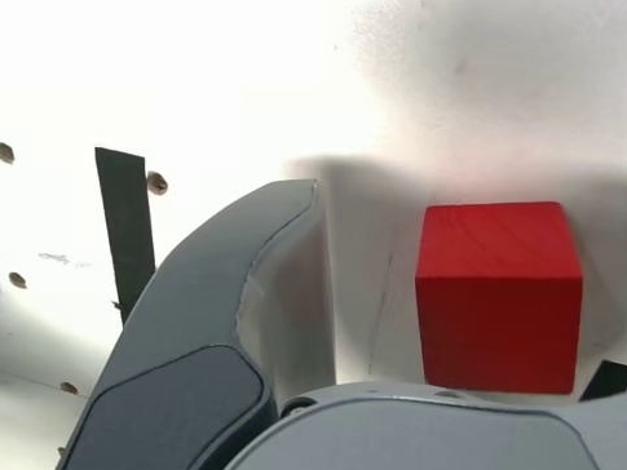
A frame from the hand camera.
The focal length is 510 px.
**Question:** Under 40 cm from the camera, the surface at column 250, row 140? Answer yes or no.
**Answer:** Yes

**Question:** how far away is the surface at column 543, row 385 from the camera in this shot
[centimetres] Answer in a sentence.
**Answer:** It's about 13.1 cm away.

**Question:** what depth is the surface at column 595, row 300 at
[centimetres] Tell me briefly.
**Answer:** 16.4 cm, roughly.

**Question:** Which one is less deep in the scene, the surface at column 547, row 248 or the surface at column 29, row 255? Answer in a sentence.
**Answer:** The surface at column 547, row 248 is closest.

**Question:** Estimate the distance from the camera to the surface at column 418, row 26. [centimetres] Answer in a sentence.
**Answer:** That's 13.5 cm.

